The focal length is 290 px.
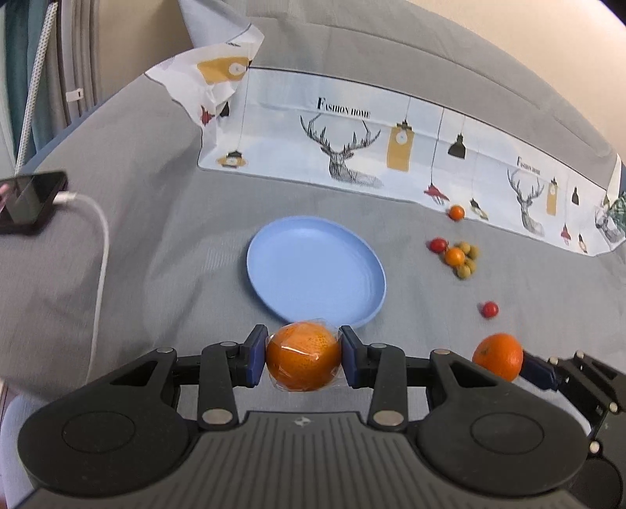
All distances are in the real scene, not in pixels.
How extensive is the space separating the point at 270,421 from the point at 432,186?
72.7 centimetres

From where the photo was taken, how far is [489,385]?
0.230 feet

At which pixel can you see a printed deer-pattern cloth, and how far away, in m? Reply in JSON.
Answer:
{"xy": [351, 148], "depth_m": 0.653}

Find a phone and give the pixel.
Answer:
[27,202]

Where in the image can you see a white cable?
[105,251]

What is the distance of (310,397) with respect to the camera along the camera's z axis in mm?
292

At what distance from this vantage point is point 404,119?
61.4 cm

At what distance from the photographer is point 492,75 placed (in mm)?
531

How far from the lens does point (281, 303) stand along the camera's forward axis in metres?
0.36

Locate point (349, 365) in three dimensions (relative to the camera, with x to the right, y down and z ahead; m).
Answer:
(0.017, 0.040, 0.106)

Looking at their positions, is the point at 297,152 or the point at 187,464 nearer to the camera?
the point at 187,464

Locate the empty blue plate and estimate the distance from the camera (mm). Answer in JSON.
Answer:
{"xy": [313, 274], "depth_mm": 408}

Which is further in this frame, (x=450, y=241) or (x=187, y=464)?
(x=450, y=241)

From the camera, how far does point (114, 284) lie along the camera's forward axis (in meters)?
0.25

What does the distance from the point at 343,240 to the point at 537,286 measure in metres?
0.50

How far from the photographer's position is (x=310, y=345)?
0.395 ft

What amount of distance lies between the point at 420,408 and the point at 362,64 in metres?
0.67

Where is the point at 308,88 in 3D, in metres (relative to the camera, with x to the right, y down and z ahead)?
(0.006, -0.388, 0.571)

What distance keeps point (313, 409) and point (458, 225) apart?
0.52 m

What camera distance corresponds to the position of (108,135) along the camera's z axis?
271 mm

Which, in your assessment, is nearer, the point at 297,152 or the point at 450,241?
the point at 450,241
